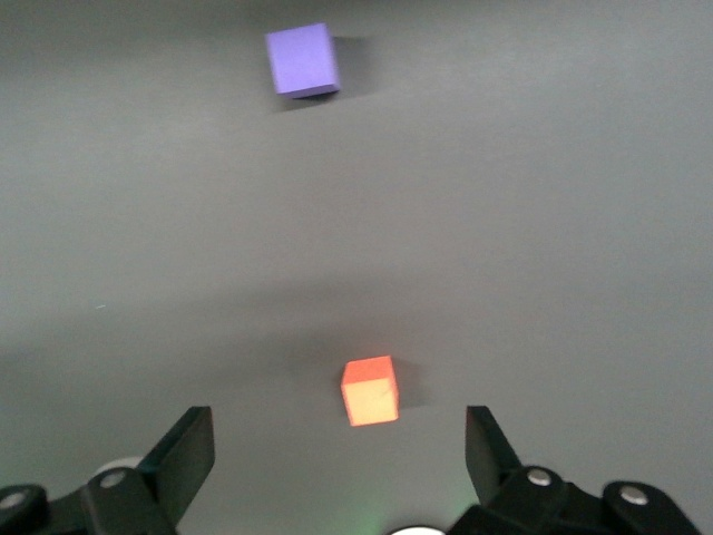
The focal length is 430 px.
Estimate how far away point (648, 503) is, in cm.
9.1
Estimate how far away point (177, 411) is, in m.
0.651
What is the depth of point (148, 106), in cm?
53.0
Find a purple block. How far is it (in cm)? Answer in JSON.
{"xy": [303, 60], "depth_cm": 44.6}
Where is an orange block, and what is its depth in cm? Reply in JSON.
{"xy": [370, 390], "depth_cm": 54.7}
